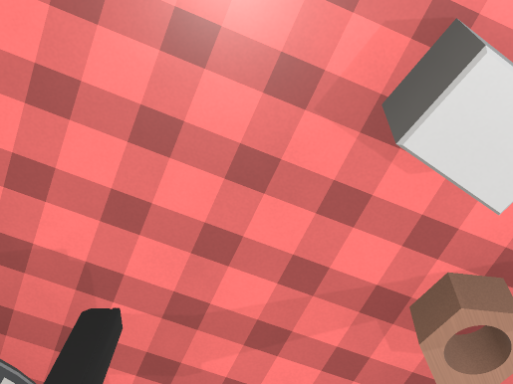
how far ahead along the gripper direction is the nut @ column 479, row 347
18 millimetres
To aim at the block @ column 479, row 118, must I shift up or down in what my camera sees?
Up
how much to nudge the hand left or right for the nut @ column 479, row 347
Right 33 millimetres
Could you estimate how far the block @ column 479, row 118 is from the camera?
104 millimetres
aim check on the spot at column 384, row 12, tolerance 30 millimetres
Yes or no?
No
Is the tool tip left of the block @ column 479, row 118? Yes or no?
Yes
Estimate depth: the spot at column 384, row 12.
117 millimetres
